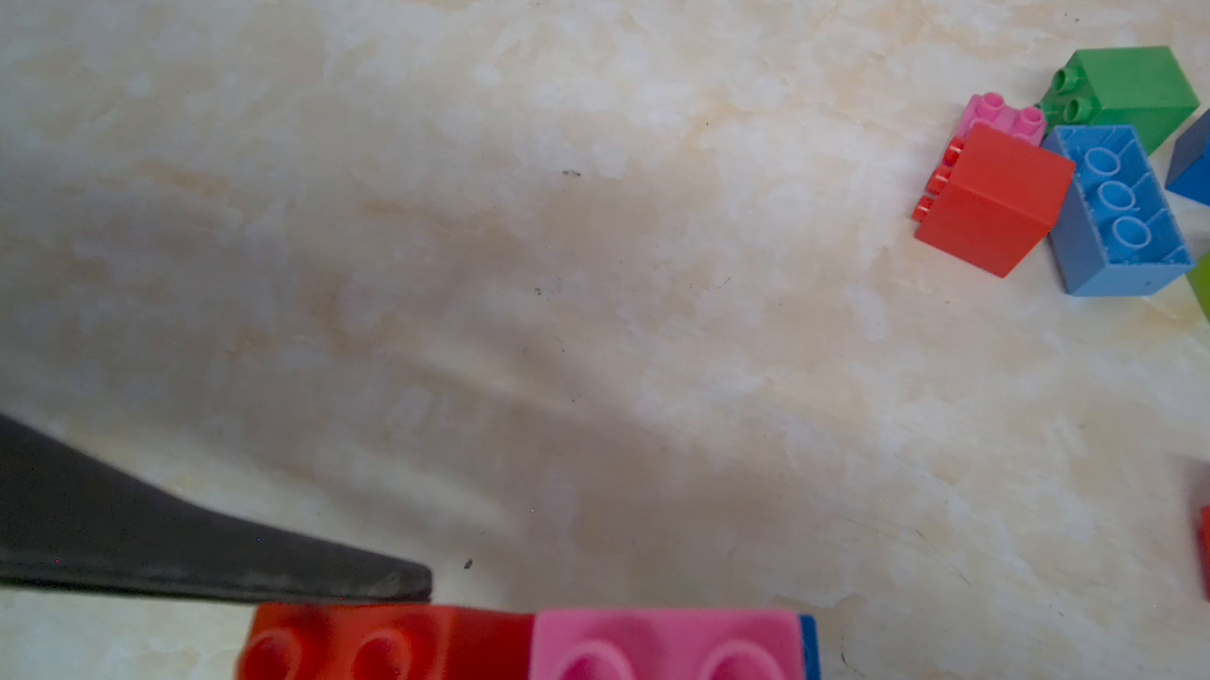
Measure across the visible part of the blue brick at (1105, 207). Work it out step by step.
Real size ≈ 6.9 cm
Opposite edges: (1078, 126), (1136, 295)
Apparent size = √((1136 − 1078)² + (295 − 126)²) = 179 px
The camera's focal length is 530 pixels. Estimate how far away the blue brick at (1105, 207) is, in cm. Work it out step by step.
Distance = focal length × real size / apparent size = 530 × 6.9 / 179 = 20.4 cm
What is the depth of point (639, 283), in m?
0.217
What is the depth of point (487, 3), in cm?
28.1
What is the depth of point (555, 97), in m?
0.255
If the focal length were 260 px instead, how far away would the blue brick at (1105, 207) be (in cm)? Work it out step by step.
Distance = focal length × real size / apparent size = 260 × 6.9 / 179 = 10.0 cm
